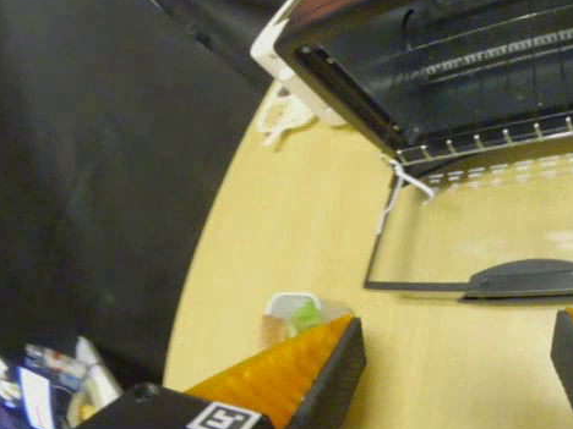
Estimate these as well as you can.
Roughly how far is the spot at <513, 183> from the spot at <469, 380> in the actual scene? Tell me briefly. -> Around 7.6 inches, point to point.
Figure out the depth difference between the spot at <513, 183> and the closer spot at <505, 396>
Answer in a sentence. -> It's 2.4 inches deeper.
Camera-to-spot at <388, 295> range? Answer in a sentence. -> I'd estimate 13.5 inches.
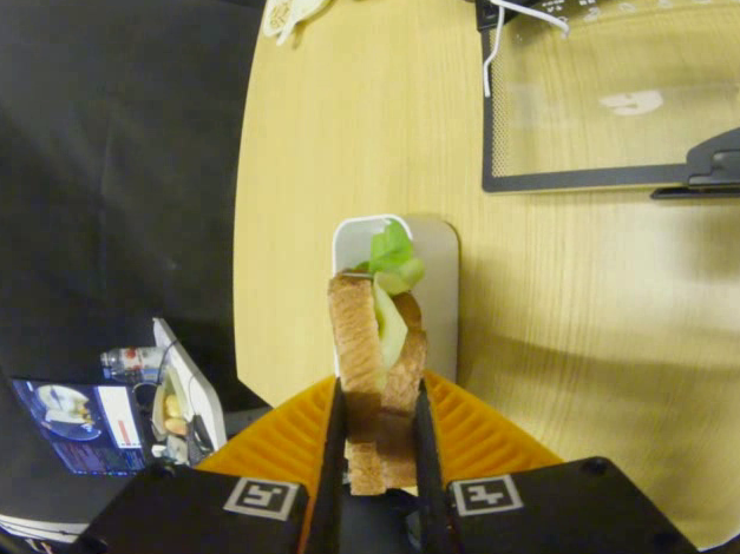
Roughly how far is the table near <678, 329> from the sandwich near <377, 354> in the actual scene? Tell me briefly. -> Around 6.4 inches, point to point.
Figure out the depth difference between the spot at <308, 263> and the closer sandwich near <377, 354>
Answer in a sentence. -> It's 9.9 inches deeper.
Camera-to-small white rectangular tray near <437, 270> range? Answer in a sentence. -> I'd estimate 9.4 inches.
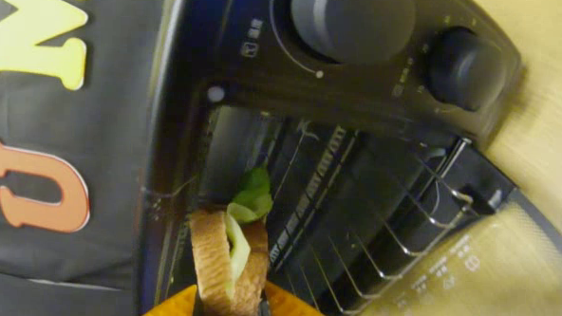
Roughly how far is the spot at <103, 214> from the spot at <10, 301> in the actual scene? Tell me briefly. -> Around 21.4 inches, point to point.
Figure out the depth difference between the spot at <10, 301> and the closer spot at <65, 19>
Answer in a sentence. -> It's 5.4 inches deeper.
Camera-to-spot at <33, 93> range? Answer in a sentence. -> I'd estimate 18.1 inches.
